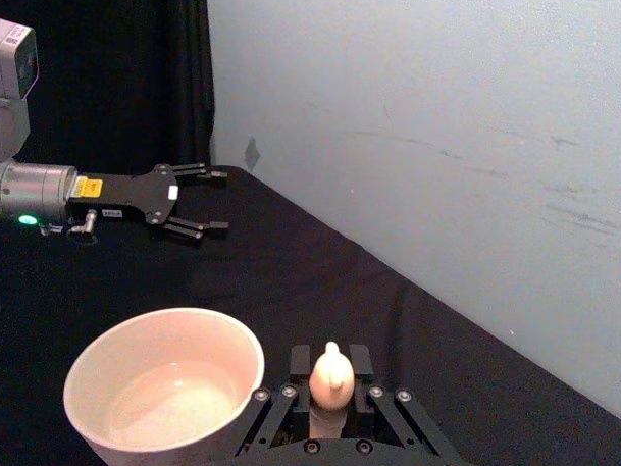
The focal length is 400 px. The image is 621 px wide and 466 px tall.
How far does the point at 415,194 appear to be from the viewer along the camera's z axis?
1.677 feet

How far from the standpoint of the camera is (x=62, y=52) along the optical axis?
824 millimetres

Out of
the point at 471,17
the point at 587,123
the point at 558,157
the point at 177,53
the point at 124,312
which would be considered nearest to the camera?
the point at 587,123

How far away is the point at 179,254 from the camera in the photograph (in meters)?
0.555

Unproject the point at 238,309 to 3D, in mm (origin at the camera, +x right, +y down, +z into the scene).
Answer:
(-82, 87, 457)

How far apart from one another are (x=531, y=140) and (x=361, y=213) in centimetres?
27.1

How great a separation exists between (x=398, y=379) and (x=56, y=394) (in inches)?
11.71

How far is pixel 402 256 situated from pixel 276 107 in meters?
0.379

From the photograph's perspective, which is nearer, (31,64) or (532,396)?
(31,64)

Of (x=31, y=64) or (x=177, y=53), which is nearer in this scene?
(x=31, y=64)

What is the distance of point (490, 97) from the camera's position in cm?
40.2

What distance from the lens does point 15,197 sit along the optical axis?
35.5 centimetres

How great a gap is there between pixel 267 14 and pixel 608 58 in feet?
1.837

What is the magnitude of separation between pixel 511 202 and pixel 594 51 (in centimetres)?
14.7

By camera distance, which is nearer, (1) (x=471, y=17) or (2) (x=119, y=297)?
(1) (x=471, y=17)

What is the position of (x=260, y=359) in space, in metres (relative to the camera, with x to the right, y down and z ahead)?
(-0.036, 0.091, 0.290)

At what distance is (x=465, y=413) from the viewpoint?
0.350 metres

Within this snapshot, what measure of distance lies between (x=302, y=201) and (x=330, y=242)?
14.8 cm

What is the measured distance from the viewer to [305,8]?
0.617 meters

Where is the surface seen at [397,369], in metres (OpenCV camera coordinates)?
(0.084, 0.133, 0.391)

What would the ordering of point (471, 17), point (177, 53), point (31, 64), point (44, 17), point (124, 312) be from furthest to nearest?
1. point (177, 53)
2. point (44, 17)
3. point (124, 312)
4. point (471, 17)
5. point (31, 64)

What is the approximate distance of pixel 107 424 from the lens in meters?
0.284

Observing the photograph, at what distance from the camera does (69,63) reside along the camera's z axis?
0.839 m
